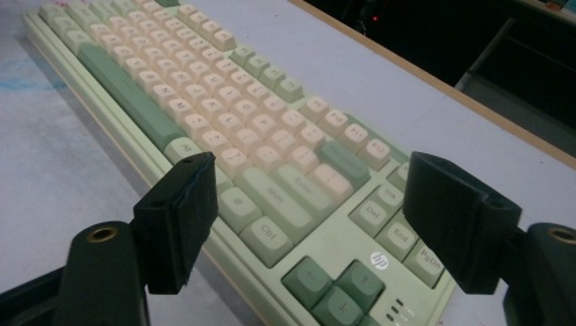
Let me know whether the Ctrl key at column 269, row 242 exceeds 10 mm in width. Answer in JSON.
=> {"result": true}
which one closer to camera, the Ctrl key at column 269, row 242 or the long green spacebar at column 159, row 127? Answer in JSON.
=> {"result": "Ctrl key"}
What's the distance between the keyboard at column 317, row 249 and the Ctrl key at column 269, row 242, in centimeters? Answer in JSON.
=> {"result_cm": 2.7}
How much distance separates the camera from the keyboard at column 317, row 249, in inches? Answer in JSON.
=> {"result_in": 6.1}
